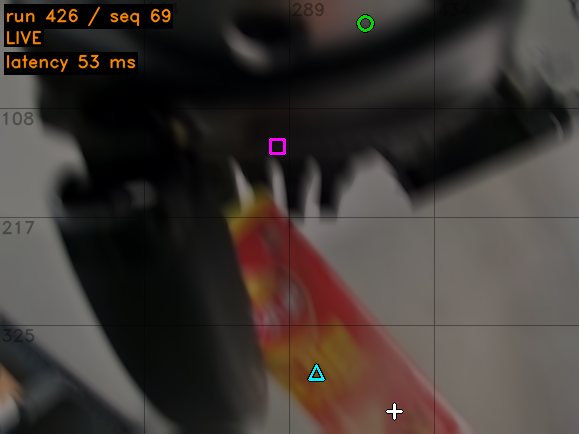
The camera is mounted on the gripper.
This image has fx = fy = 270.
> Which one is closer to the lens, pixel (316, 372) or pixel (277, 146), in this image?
pixel (277, 146)
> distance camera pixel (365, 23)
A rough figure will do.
about 42 millimetres
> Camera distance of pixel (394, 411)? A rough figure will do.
about 128 millimetres
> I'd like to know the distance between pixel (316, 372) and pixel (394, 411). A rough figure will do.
about 42 millimetres
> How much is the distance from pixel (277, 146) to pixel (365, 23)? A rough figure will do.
about 29 millimetres
